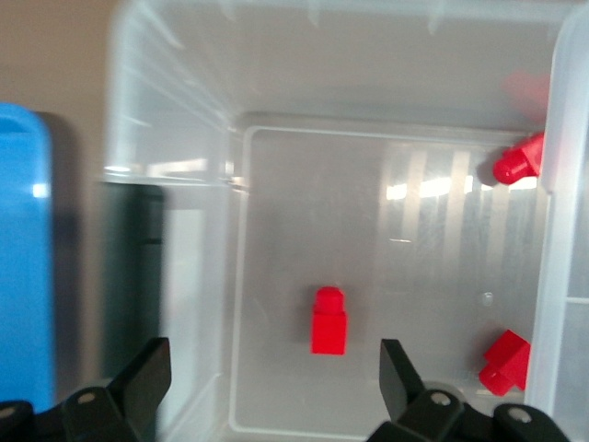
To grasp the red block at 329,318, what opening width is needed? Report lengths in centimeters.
The red block at 329,318: about 3.0 centimeters.
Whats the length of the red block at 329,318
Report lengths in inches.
I'd put the red block at 329,318 at 2.3 inches.
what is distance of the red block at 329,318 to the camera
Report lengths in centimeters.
It's roughly 31.6 centimeters from the lens.
